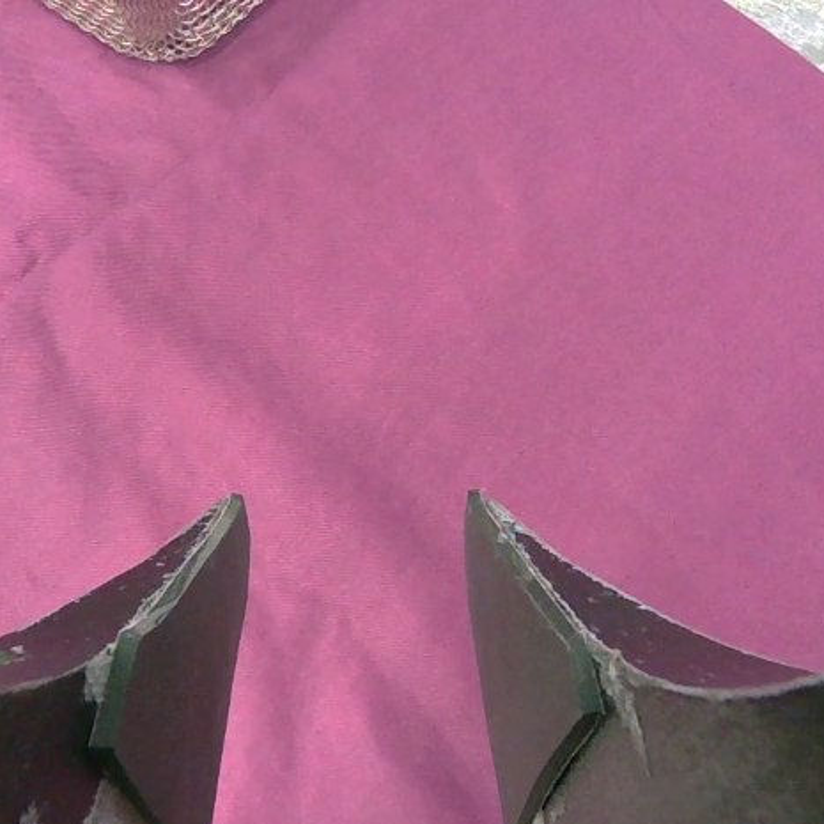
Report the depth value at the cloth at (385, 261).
293 millimetres

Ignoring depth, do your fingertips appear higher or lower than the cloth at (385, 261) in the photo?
Lower

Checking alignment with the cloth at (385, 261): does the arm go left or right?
Right

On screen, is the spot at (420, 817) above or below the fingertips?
Below

